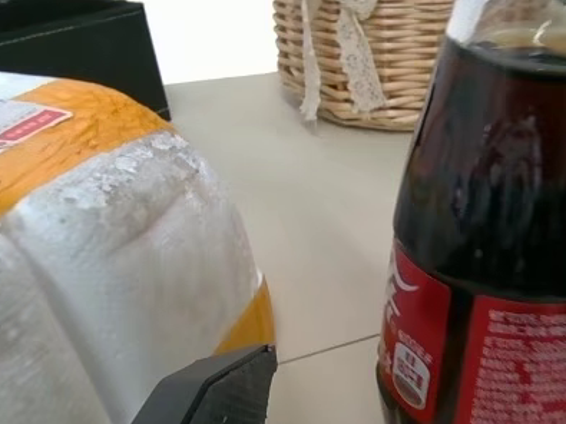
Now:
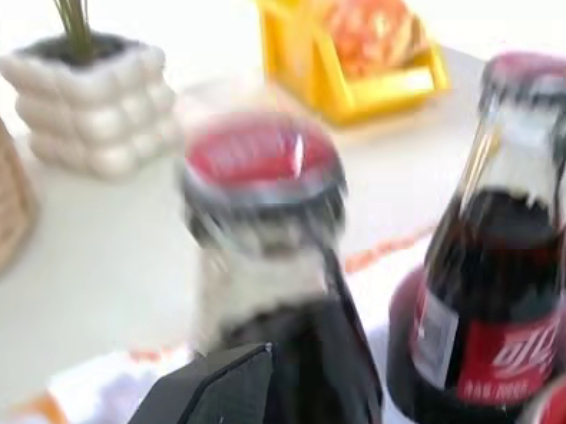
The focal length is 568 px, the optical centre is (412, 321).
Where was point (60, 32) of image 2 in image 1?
out of view
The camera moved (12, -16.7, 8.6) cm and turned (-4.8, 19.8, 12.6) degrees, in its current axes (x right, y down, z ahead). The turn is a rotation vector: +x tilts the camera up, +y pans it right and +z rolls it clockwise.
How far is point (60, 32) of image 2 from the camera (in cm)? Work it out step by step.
In image 1: out of view, so can't triangulate
Depth: about 40.3 cm
